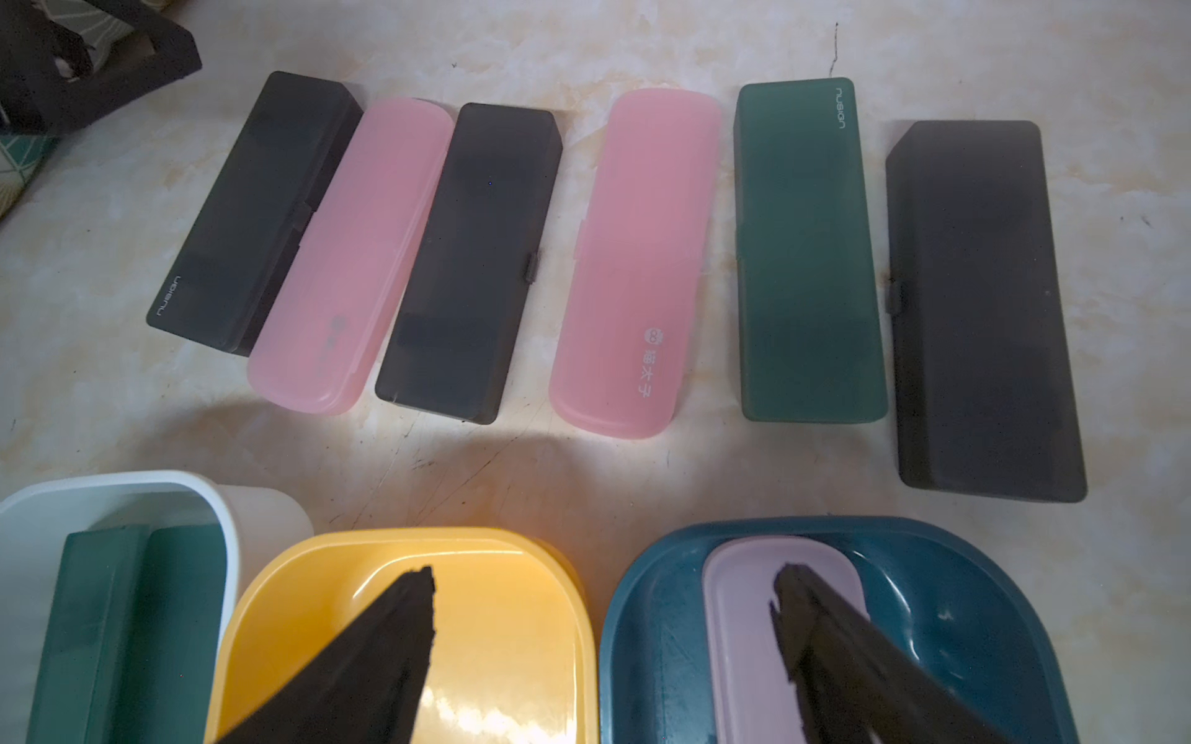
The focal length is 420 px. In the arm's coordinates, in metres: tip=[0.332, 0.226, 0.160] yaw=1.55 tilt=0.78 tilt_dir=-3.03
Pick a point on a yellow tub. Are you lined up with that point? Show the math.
Yellow tub: pixel (504, 619)
Going straight down, the gripper lands at: (636, 563)
Error right in the picture ≈ -0.077 m
Error up in the picture ≈ -0.036 m
Picture right, in the arm's axes = (cos(yaw), sin(yaw)) = (cos(1.55), sin(1.55)) = (0.021, 1.000)
Picture up, in the arm's axes = (-sin(yaw), cos(yaw)) = (-1.000, 0.021)
Move = error right · picture right + error up · picture up = -0.077 · (0.021, 1.000) + (-0.036) · (-1.000, 0.021) = (0.034, -0.078) m
Target = tip + move = (0.332, 0.226) + (0.034, -0.078) = (0.366, 0.148) m
Distance to move = √(0.034² + (-0.078)²) = 0.085 m
Lined up (within 0.02 m)? 0.085 ≥ 0.02, so no
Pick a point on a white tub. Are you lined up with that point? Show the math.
White tub: pixel (128, 480)
Going straight down, the gripper lands at: (636, 563)
Error right in the picture ≈ -0.255 m
Error up in the picture ≈ 0.031 m
Picture right, in the arm's axes = (cos(yaw), sin(yaw)) = (cos(1.55), sin(1.55)) = (0.021, 1.000)
Picture up, in the arm's axes = (-sin(yaw), cos(yaw)) = (-1.000, 0.021)
Move = error right · picture right + error up · picture up = -0.255 · (0.021, 1.000) + 0.031 · (-1.000, 0.021) = (-0.036, -0.254) m
Target = tip + move = (0.332, 0.226) + (-0.036, -0.254) = (0.296, -0.028) m
Distance to move = √((-0.036)² + (-0.254)²) = 0.257 m
Lined up (within 0.02 m)? 0.257 ≥ 0.02, so no
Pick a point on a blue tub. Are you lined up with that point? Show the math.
Blue tub: pixel (966, 611)
Going straight down, the gripper lands at: (636, 563)
Error right in the picture ≈ 0.139 m
Error up in the picture ≈ -0.019 m
Picture right, in the arm's axes = (cos(yaw), sin(yaw)) = (cos(1.55), sin(1.55)) = (0.021, 1.000)
Picture up, in the arm's axes = (-sin(yaw), cos(yaw)) = (-1.000, 0.021)
Move = error right · picture right + error up · picture up = 0.139 · (0.021, 1.000) + (-0.019) · (-1.000, 0.021) = (0.022, 0.139) m
Target = tip + move = (0.332, 0.226) + (0.022, 0.139) = (0.354, 0.365) m
Distance to move = √(0.022² + 0.139²) = 0.141 m
Lined up (within 0.02 m)? 0.141 ≥ 0.02, so no
